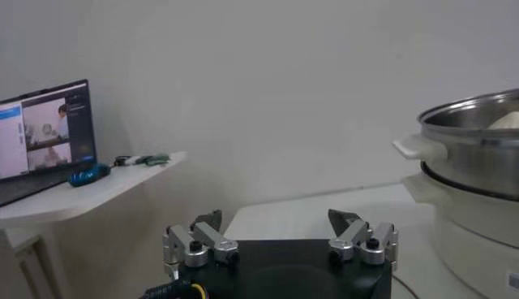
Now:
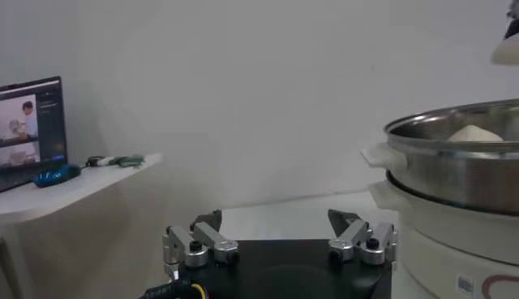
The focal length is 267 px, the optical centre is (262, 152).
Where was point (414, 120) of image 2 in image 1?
[451, 108]
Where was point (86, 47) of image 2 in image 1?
[110, 50]
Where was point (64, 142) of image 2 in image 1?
[92, 143]
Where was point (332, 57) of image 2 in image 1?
[356, 46]
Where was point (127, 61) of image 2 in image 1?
[149, 61]
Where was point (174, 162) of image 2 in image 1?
[198, 160]
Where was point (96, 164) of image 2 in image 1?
[123, 163]
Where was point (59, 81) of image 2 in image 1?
[86, 84]
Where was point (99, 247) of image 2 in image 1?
[128, 244]
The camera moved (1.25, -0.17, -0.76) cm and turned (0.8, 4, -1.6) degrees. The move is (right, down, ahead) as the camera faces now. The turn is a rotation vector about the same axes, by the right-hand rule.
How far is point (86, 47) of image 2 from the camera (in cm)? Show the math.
Match in image 1: (110, 50)
Lens distortion: small
Corrected for the turn = (110, 50) rotated by (-0.8, -4, 1.6) degrees = (88, 45)
Parallax in x = 88 - 86 = 2 px, too small to triangulate
Estimated depth ≈ 75.4 cm
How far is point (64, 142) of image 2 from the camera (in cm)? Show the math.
Match in image 1: (92, 143)
Lens distortion: small
Corrected for the turn = (92, 143) rotated by (-0.8, -4, 1.6) degrees = (65, 141)
Parallax in x = 65 - 64 = 1 px, too small to triangulate
Estimated depth ≈ 69.2 cm
